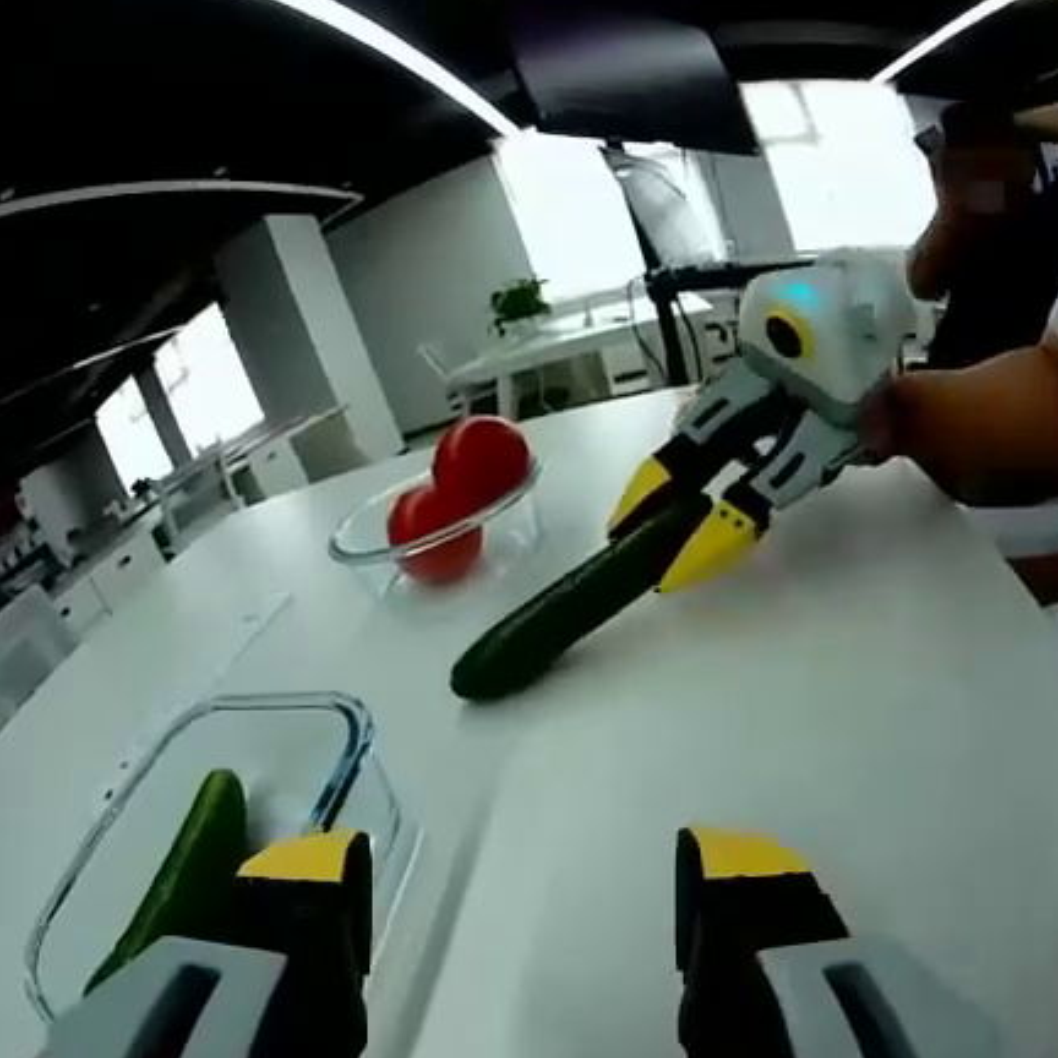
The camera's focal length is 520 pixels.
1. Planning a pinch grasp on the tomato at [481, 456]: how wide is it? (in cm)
6.5cm
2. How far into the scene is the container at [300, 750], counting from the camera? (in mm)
270mm
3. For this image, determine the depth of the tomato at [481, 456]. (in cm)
33.1cm
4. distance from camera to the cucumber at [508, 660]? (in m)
0.252m
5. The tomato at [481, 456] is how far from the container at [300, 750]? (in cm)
21.5cm
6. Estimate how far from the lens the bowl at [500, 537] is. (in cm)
41.8cm
